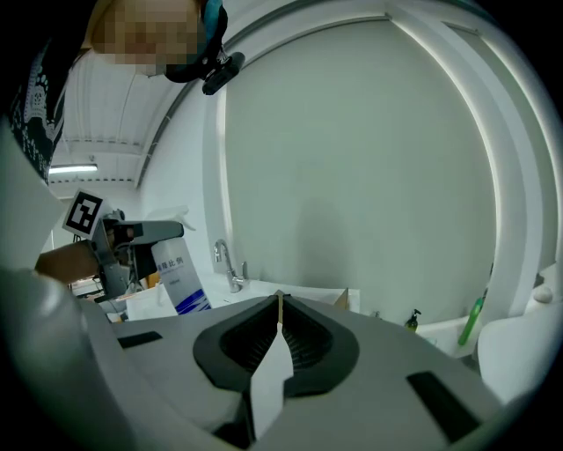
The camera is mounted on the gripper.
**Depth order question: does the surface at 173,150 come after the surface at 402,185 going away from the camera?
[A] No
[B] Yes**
B

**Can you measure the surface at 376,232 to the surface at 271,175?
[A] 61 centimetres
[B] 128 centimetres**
A

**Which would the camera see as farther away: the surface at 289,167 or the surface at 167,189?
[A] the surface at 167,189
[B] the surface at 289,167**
A

